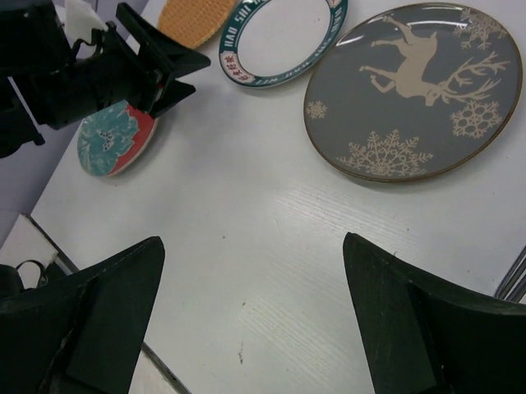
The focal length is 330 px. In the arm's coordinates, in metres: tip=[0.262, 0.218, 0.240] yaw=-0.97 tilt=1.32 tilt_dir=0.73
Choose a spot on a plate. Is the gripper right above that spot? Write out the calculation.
Plate: pixel (273, 38)
Going straight down, the gripper lands at: (361, 293)
Gap right in the picture ≈ -0.075 m
Gap up in the picture ≈ 0.365 m
Picture right, in the arm's axes = (cos(yaw), sin(yaw)) = (cos(-0.97), sin(-0.97)) = (0.565, -0.825)
Picture up, in the arm's axes = (-sin(yaw), cos(yaw)) = (0.825, 0.565)
Move = gap right × picture right + gap up × picture up = -0.075 × (0.565, -0.825) + 0.365 × (0.825, 0.565) = (0.259, 0.268) m
Goal = tip + move = (0.262, 0.218) + (0.259, 0.268) = (0.521, 0.486) m
Distance to move = √(0.259² + 0.268²) = 0.373 m
Lined up (within 0.02 m)? 0.373 ≥ 0.02, so no
